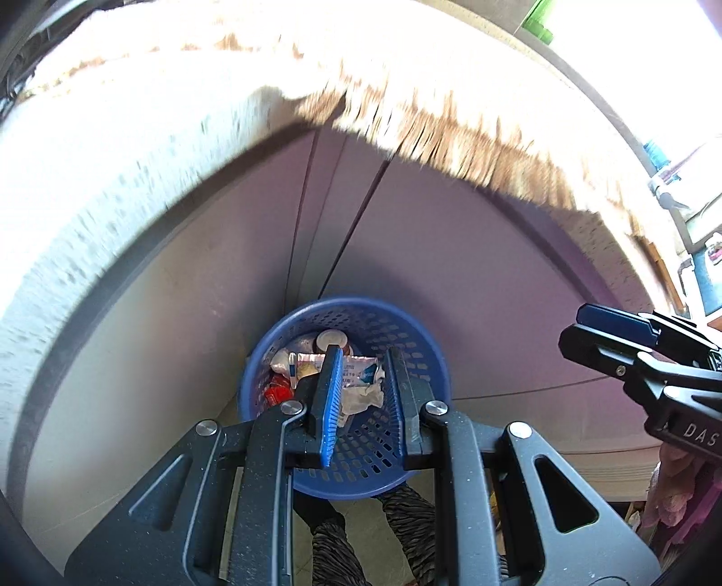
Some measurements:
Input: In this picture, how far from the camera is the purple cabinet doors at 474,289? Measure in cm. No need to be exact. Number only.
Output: 29
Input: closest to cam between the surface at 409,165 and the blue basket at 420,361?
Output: surface at 409,165
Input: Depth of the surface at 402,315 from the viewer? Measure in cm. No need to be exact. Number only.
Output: 33
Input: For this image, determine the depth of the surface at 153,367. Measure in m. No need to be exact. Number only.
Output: 0.16
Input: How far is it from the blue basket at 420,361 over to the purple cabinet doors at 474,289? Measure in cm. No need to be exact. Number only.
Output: 13
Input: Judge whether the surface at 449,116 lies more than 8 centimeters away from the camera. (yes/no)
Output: yes
